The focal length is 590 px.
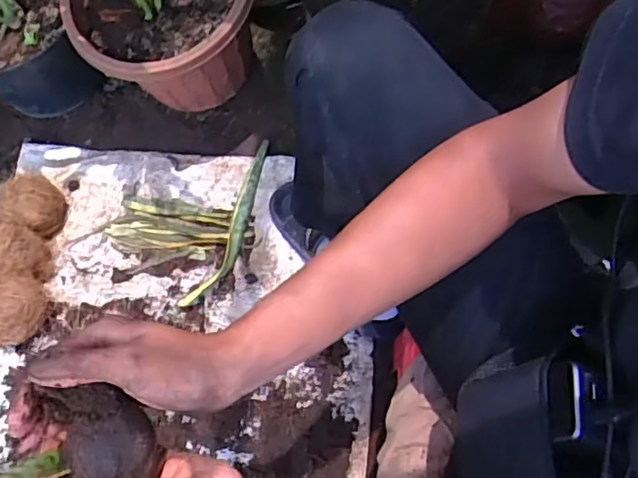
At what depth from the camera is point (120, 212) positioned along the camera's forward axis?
954 mm

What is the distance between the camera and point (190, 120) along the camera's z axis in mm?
1037

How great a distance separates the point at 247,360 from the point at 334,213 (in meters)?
0.200

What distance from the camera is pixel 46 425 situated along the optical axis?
0.358 meters

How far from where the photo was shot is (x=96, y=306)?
34.93 inches

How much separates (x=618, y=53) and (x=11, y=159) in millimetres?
996

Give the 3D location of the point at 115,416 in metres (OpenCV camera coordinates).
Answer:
(-0.123, 0.108, 0.347)

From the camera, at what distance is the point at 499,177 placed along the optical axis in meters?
0.386

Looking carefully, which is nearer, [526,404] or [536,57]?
[526,404]

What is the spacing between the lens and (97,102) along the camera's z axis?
40.90 inches

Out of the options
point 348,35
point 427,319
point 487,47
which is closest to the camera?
point 348,35

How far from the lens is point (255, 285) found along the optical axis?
34.70 inches

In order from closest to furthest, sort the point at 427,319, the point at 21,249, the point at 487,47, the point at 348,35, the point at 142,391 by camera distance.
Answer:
the point at 142,391 < the point at 348,35 < the point at 427,319 < the point at 21,249 < the point at 487,47

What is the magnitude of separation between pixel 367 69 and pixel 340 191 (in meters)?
0.105

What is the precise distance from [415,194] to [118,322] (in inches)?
8.25

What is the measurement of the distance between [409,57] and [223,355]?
270 millimetres

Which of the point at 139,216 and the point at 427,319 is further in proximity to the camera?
the point at 139,216

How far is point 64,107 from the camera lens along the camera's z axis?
1017 millimetres

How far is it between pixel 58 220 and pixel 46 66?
0.242 meters

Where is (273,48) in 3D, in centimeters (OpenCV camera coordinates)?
(-8.5, -35.5, 108.9)

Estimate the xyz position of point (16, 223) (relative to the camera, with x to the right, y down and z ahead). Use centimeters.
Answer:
(-46.2, -2.3, 86.4)

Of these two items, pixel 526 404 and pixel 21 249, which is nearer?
pixel 526 404

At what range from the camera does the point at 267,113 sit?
1.016m
